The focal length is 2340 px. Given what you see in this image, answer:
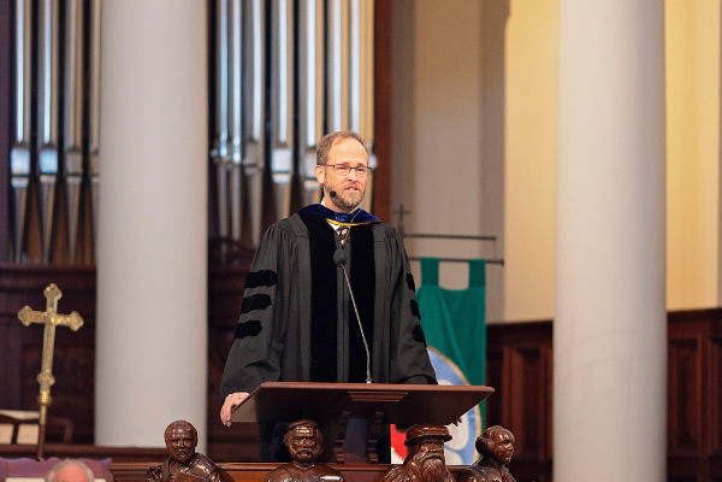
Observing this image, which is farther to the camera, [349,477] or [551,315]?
[551,315]

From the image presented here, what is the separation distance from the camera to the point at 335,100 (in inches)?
652

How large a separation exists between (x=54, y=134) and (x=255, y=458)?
2.70 meters

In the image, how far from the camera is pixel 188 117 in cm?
1434

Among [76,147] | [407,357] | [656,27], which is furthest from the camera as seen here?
[76,147]

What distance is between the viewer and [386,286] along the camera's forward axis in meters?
8.10

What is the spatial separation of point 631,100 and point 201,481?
23.5ft

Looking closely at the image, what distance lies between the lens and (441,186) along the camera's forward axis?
18.6 meters

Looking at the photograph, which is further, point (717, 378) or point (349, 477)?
point (717, 378)

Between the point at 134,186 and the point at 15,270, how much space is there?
5.72ft

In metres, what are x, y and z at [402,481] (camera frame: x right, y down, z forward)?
(0.11, 0.65, 6.33)

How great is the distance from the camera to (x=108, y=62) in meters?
14.4

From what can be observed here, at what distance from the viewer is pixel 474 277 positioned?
16.1m

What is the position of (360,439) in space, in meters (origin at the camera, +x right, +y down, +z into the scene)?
(0.00, 0.62, 7.28)

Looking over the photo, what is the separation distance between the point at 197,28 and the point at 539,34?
4038 millimetres

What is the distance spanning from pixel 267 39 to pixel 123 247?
3.31 m

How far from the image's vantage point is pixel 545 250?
17422 millimetres

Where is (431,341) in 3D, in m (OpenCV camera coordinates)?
(0.48, 0.68, 15.77)

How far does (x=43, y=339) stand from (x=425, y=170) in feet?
16.6

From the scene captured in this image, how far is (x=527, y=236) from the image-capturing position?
58.2ft

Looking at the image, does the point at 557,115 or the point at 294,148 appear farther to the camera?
the point at 294,148

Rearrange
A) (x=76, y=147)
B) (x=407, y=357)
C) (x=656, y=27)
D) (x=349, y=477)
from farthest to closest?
(x=76, y=147) > (x=656, y=27) > (x=407, y=357) > (x=349, y=477)

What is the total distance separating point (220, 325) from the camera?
608 inches
